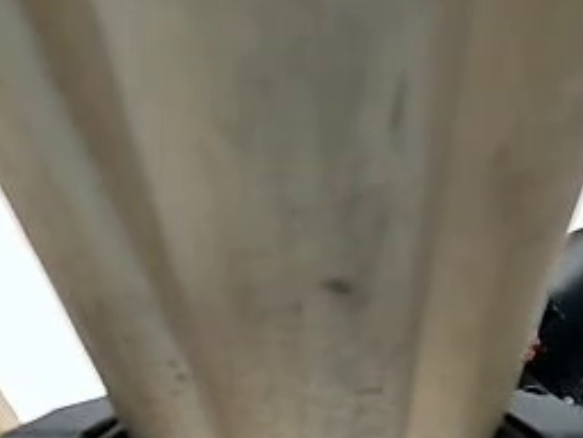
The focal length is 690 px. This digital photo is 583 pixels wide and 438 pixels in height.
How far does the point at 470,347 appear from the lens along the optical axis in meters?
0.066

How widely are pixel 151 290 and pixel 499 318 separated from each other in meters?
0.032

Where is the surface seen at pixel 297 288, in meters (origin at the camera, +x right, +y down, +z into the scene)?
(0.001, 0.006, 0.061)

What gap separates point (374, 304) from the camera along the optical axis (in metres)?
0.062

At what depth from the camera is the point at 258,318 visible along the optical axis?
63mm

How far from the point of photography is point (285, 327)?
0.063 m

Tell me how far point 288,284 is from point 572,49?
0.028m

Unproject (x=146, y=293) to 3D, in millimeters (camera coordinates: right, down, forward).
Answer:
(-13, 7, 62)

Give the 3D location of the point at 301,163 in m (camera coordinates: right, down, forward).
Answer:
(0.001, -0.004, 0.054)

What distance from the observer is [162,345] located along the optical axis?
66 mm

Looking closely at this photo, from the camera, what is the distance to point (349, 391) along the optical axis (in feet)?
0.222

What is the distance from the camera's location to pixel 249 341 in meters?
0.064

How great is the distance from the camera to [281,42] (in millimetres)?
49

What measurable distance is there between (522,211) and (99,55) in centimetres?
3.5

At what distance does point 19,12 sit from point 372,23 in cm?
2.4

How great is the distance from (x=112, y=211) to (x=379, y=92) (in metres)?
0.023

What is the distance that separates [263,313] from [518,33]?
0.030m

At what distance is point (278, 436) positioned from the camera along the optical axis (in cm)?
7.2
